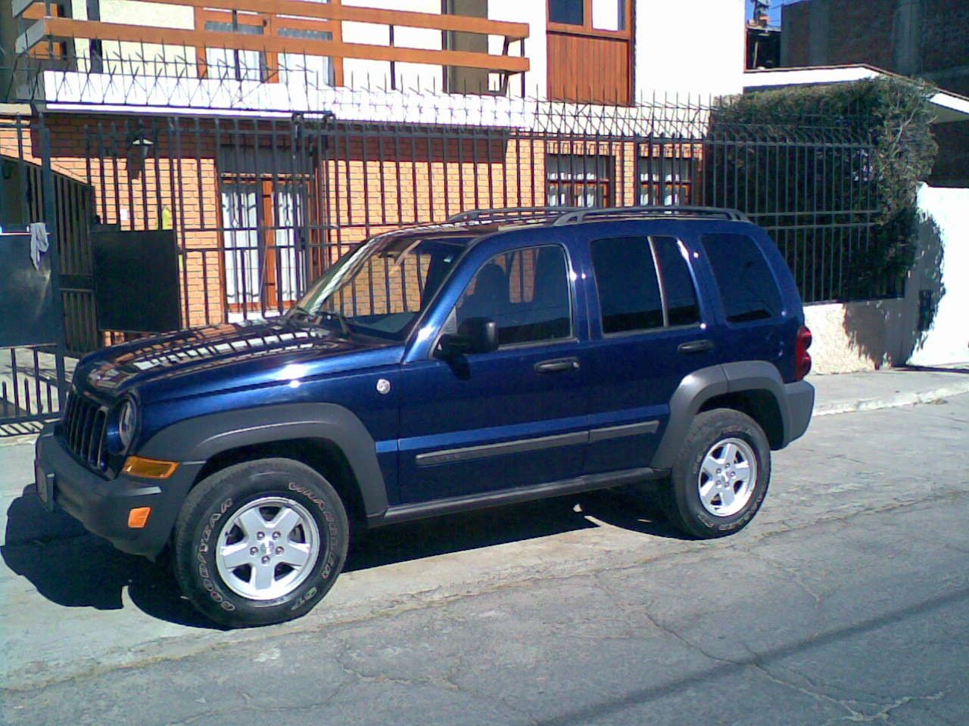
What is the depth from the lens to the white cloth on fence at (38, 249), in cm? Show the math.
Opposite edges: (38, 222), (40, 270)
Physical size parallel to the image plane ≈ 39.8 cm
Size in pixels = √((40 - 38)² + (270 - 222)²) = 48 px
Focal length ≈ 1010 px
Distance from the camera = focal length · physical size / size in pixels = 1010 · 39.8 / 48 = 837.5 cm
